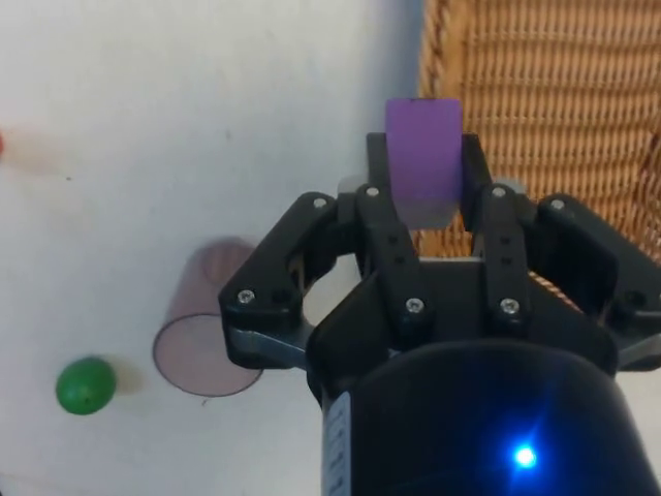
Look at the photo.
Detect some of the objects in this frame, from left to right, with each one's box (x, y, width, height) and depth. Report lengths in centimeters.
green ball: [56, 358, 61, 57], 49.2 cm
wicker basket: [414, 0, 247, 262], 38.1 cm

